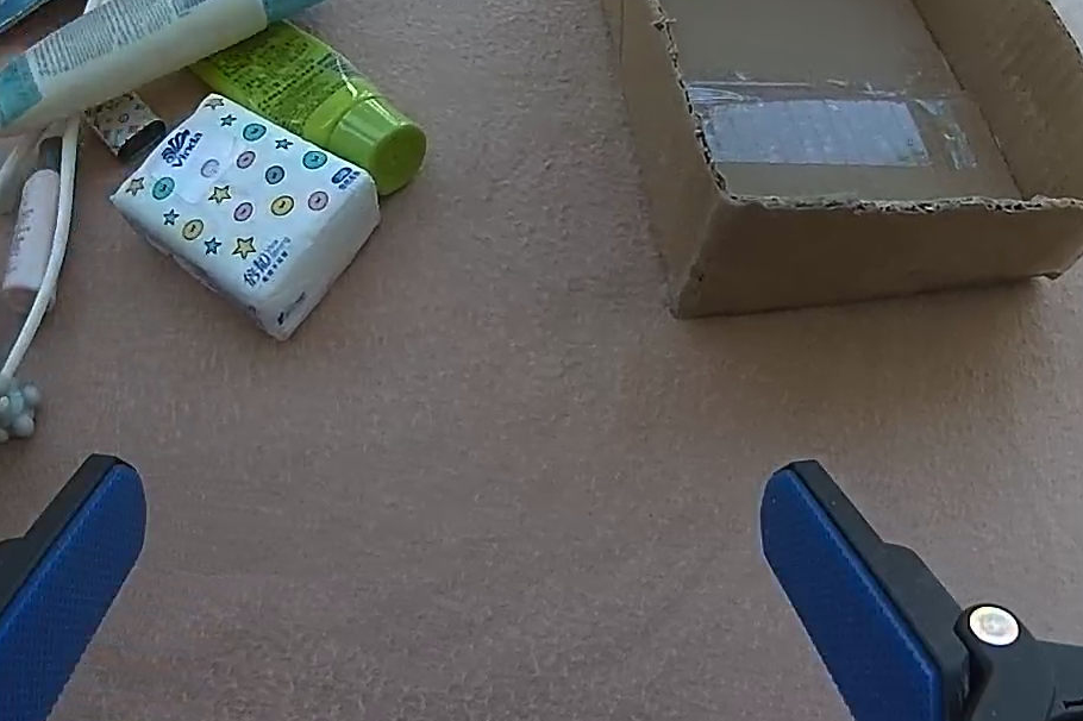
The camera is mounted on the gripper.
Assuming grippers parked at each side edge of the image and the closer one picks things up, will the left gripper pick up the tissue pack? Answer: yes
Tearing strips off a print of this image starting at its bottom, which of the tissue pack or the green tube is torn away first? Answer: the tissue pack
